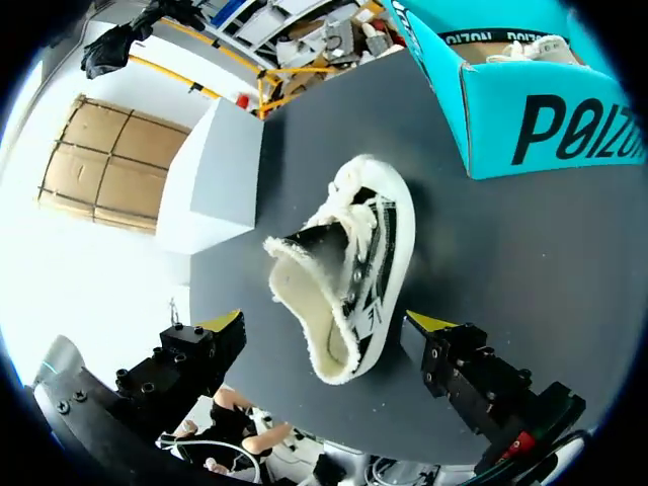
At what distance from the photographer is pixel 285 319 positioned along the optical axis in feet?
1.062

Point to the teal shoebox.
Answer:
(536, 92)

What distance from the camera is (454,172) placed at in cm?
20.7

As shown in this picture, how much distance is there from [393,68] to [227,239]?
1.651ft

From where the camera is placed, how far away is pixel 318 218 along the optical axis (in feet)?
0.657

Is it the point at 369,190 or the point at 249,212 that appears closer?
the point at 369,190

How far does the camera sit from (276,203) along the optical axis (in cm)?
38.0

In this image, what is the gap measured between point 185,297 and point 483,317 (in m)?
1.283

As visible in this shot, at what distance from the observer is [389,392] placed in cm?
20.5

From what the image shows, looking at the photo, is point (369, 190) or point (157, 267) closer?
point (369, 190)

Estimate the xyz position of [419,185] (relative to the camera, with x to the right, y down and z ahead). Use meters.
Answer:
(0.111, -0.065, 0.231)

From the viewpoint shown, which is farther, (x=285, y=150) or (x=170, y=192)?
(x=170, y=192)

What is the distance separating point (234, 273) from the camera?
1.417ft

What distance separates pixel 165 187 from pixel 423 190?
73.1 centimetres

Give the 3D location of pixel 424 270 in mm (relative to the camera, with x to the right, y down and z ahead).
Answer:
(108, 33, 214)

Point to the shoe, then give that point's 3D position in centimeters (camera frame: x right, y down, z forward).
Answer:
(349, 268), at (1.9, 2.2, 16.4)

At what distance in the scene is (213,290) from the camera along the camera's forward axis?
49.0 cm

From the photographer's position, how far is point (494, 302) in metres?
0.161

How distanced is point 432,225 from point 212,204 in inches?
13.50
